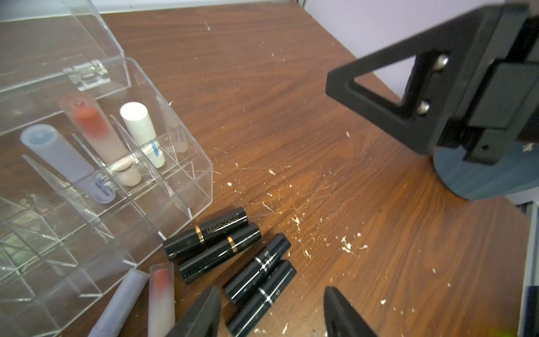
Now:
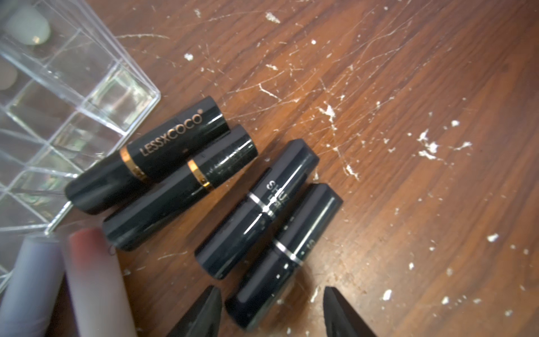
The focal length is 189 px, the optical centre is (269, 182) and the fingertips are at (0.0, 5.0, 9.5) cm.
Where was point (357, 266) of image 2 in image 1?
[309, 312]
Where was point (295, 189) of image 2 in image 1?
[278, 258]
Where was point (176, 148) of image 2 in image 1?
[222, 230]
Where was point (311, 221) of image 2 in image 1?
[279, 280]
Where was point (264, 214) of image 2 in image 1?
[262, 269]
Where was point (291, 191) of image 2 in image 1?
[276, 259]
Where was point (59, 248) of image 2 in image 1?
[147, 277]
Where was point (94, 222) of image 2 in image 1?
[168, 265]
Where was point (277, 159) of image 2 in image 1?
[270, 242]
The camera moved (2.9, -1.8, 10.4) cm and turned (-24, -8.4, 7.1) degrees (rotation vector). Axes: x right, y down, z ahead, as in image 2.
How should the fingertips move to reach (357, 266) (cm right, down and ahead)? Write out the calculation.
Match in image 1: (309, 312)
Lens distortion: small, but non-square pixels can throw off triangulation
Depth ≈ 11.4 cm
Right of the camera ≈ 5.3 cm
Down from the camera ≈ 4.7 cm
Offset = (right, down, depth) − fingertips = (5.3, 4.7, 11.4) − (0.0, 5.0, 9.5) = (5.3, -0.3, 1.9) cm
Between the fingers? no
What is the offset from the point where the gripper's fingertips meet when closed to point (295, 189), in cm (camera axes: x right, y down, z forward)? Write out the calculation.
Match in image 1: (278, 258)
Lens distortion: small, but non-square pixels can throw off triangulation
Depth ≈ 10.0 cm
Right of the camera = (x − centre x) × depth ÷ focal length = (295 − 269) × 10.0 ÷ 189 = 1.4 cm
Down from the camera = (y − centre y) × depth ÷ focal length = (189 − 182) × 10.0 ÷ 189 = 0.4 cm
Offset = (right, down, depth) − fingertips = (1.4, 0.4, 10.0) − (0.0, 5.0, 9.5) = (1.4, -4.6, 0.5) cm
Between the fingers? no
